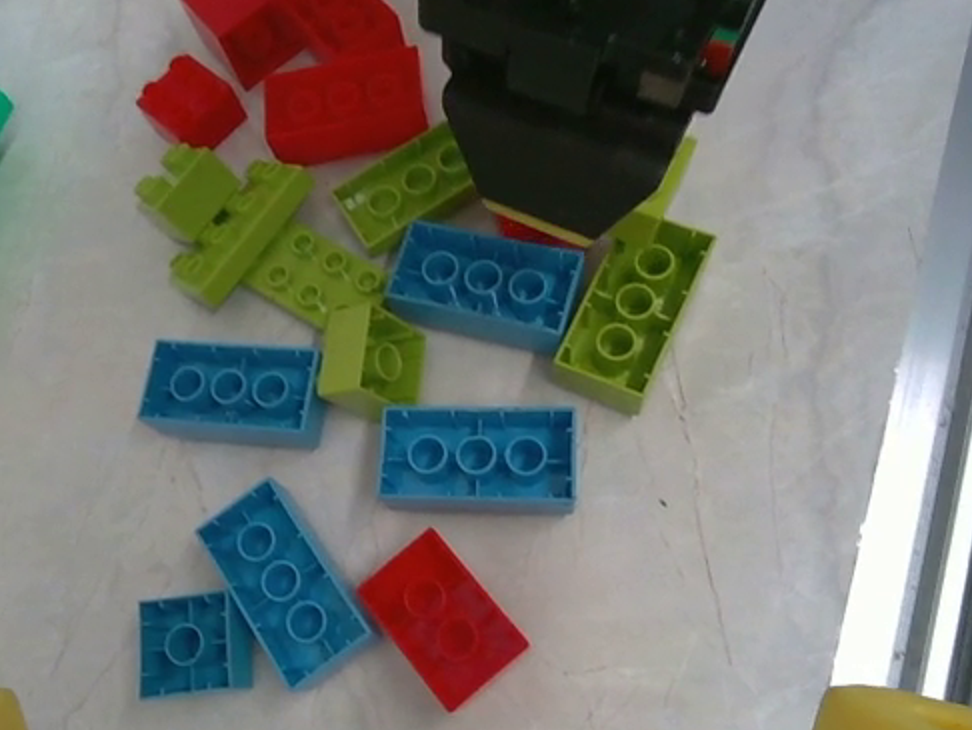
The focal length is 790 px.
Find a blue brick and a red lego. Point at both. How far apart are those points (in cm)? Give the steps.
Blue brick: at (289, 591), depth ≈ 25.6 cm
Red lego: at (427, 601), depth ≈ 24.4 cm
Difference in the image plane ≈ 4.5 cm
Depth difference = 25.6 - 24.4 = 1.2 cm
Straight-line distance = sqrt(difference in the image plane^2 + depth difference^2) = sqrt(4.5^2 + 1.2^2) = 4.7 cm
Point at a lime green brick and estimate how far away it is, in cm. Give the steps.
Position in the image: (261, 207)
Edge pixels: (189, 292), (291, 167)
Span in pixels = sqrt((291 - 189)^2 + (292 - 167)^2) = 161 px
True span ≈ 6.2 cm
Distance from the camera = focal length * true span / span in pixels = 790 * 6.2 / 161 = 30.4 cm
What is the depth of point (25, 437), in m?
0.313
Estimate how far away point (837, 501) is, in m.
0.252
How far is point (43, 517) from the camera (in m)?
0.301
